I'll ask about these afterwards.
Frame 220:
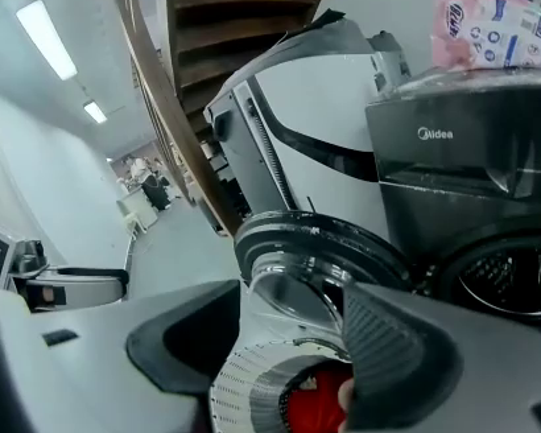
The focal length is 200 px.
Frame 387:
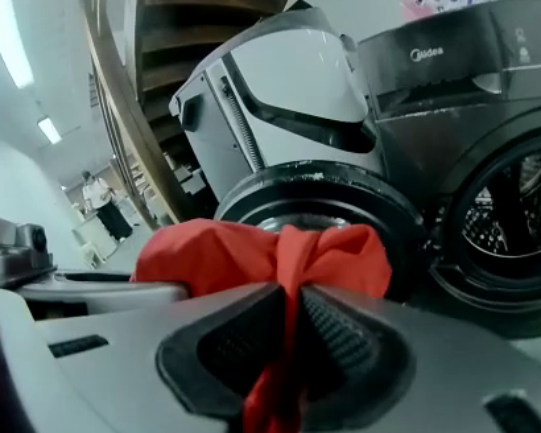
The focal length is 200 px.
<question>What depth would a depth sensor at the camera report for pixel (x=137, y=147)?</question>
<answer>110.9 centimeters</answer>
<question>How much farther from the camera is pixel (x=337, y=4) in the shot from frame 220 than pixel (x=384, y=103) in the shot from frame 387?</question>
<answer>69.4 centimeters</answer>
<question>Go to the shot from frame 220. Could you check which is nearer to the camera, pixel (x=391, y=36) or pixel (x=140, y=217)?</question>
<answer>pixel (x=391, y=36)</answer>
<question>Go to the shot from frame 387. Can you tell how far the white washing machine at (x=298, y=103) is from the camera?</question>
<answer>47.1 centimeters</answer>
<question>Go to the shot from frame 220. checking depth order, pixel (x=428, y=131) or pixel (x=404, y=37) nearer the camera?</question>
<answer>pixel (x=428, y=131)</answer>
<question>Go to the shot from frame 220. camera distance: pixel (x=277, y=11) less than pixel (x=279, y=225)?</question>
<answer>no</answer>
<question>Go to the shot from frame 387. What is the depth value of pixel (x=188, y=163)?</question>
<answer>171.2 centimeters</answer>
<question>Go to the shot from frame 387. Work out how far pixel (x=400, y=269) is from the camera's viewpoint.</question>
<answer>32.9 centimeters</answer>
